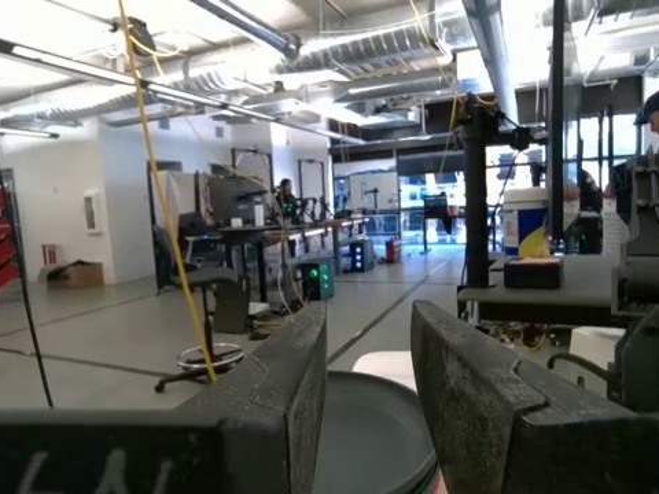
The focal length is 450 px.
At what distance from the camera does the spot at (37, 220) appear in meters?
about 5.91 m
Camera-to-spot at (70, 360) range in meters?
about 3.38 m
I want to know how far the spot at (418, 410) is from the camera. (in meters)
about 0.31 m
